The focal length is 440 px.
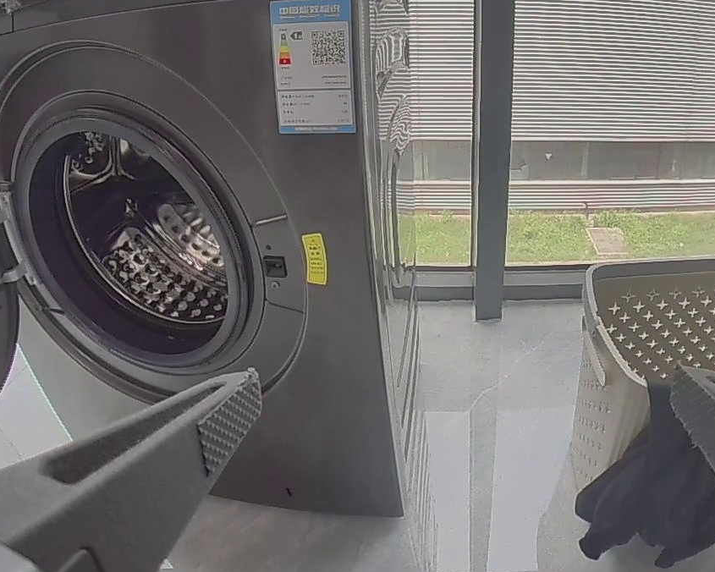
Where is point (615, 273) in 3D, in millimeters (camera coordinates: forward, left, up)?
(577, -369, 2)

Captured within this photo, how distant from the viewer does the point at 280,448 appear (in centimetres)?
61.0

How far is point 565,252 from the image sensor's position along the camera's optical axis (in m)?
1.077

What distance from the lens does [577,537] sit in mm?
598

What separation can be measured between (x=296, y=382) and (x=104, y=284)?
12.78 inches

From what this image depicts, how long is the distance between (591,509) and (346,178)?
0.487 metres

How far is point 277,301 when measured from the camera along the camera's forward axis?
471 mm

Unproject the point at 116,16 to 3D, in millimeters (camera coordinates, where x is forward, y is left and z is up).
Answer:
(330, 230, 221)

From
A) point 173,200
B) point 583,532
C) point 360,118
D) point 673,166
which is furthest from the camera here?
point 673,166

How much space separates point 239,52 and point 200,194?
143mm

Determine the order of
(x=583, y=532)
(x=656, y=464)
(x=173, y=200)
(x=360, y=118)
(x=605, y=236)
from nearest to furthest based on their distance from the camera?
1. (x=360, y=118)
2. (x=656, y=464)
3. (x=583, y=532)
4. (x=173, y=200)
5. (x=605, y=236)

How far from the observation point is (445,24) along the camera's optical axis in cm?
80.6

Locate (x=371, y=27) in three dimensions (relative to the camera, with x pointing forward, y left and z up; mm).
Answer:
(315, -5, 206)

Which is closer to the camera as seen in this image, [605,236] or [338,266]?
[338,266]

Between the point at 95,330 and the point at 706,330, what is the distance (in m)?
0.907

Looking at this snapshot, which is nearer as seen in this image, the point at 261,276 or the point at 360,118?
the point at 360,118

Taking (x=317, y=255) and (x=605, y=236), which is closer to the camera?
(x=317, y=255)

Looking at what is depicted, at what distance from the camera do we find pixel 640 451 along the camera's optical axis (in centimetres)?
41.9

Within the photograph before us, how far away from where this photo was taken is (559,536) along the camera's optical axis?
23.96 inches

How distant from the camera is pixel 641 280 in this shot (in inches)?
22.72

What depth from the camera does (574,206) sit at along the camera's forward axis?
3.289ft

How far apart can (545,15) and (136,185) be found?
900mm

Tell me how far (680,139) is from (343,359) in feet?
3.151
